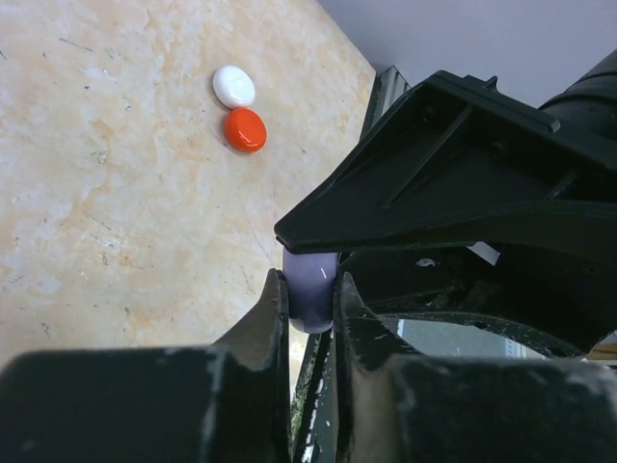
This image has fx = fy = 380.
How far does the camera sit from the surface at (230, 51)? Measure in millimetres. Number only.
442
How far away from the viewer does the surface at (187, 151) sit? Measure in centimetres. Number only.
36.8
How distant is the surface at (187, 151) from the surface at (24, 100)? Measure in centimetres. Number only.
13.0
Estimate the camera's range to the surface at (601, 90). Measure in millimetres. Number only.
147
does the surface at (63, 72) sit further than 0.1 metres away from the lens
Yes
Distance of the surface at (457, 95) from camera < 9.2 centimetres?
No
